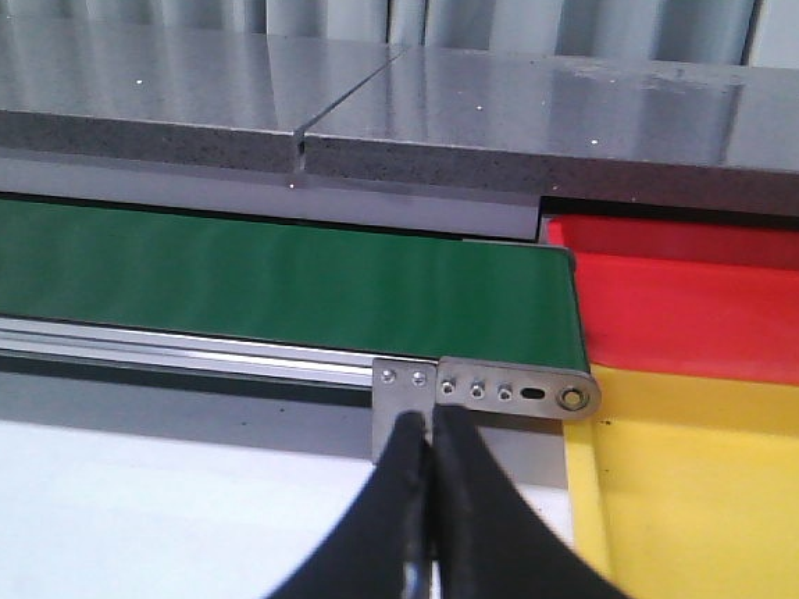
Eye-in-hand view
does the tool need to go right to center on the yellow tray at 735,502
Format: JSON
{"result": true}
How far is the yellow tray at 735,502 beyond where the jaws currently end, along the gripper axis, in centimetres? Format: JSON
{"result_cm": 19.4}
